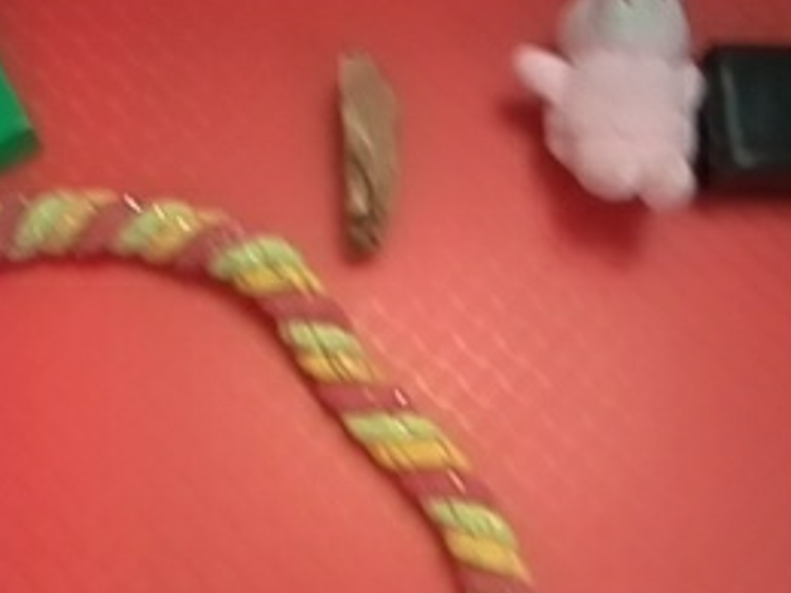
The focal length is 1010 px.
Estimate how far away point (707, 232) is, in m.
0.298
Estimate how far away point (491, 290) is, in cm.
29.2
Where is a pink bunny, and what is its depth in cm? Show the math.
Pixel: (625, 89)
Endpoints: (515, 56), (694, 68)
Span in pixels = sqrt((694 - 515)^2 + (68 - 56)^2) = 179 px
Actual span ≈ 5.1 cm
Depth = focal length * actual span / span in pixels = 1010 * 5.1 / 179 = 28.8 cm
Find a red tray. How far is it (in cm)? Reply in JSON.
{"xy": [31, 542], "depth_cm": 27.5}
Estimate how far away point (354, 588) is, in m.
0.273
